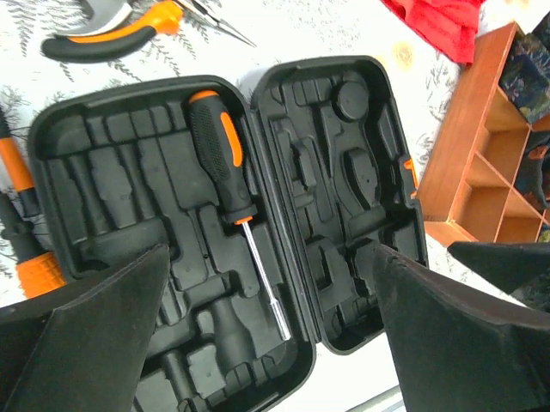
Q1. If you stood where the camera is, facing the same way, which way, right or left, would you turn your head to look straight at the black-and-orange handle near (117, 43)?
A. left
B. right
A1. A

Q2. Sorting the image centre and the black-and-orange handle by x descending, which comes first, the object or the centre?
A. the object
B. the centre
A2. B

